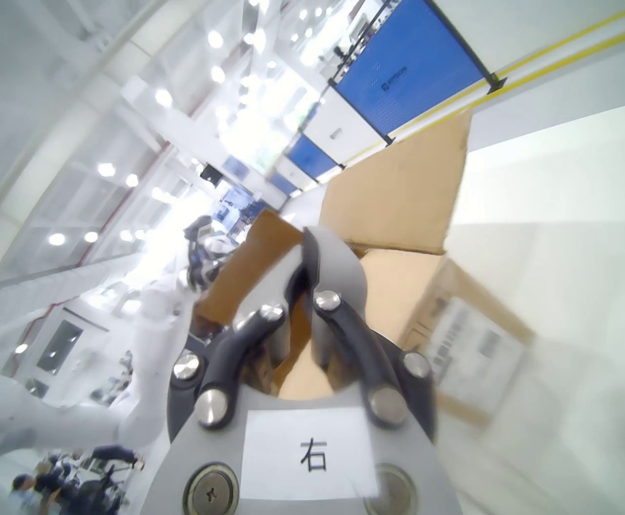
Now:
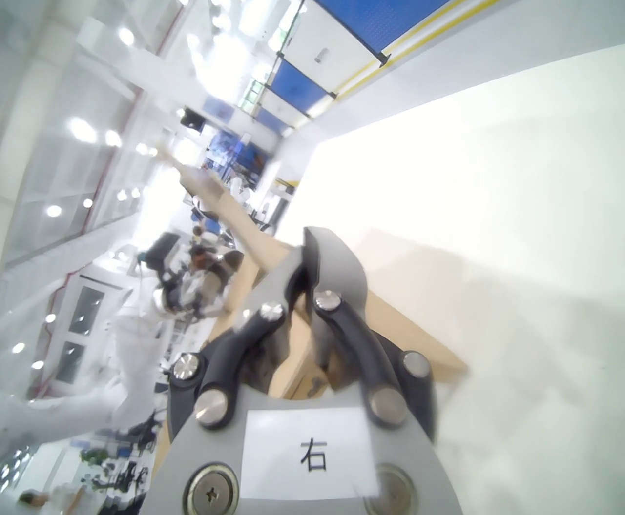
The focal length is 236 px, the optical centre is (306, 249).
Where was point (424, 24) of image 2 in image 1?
[423, 116]
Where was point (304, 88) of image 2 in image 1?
[317, 158]
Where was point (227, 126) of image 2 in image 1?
[242, 183]
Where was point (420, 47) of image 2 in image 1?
[419, 133]
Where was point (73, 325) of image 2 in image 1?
[42, 360]
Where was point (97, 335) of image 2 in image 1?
[64, 375]
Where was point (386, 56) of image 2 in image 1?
[392, 139]
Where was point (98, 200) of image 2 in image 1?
[103, 235]
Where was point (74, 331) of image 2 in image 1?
[42, 367]
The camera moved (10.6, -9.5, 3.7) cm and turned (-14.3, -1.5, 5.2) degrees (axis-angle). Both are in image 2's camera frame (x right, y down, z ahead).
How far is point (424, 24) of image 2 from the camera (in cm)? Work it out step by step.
Match in image 1: (423, 116)
Lens distortion: too large to triangulate
Depth: about 207.5 cm
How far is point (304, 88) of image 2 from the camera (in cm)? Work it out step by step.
Match in image 1: (317, 158)
Lens distortion: small
Corrected for the turn = (317, 158) rotated by (14.3, 1.5, -5.2) degrees = (313, 80)
Disparity in x = 313 - 304 = 9 px, too small to triangulate
Depth: about 407.3 cm
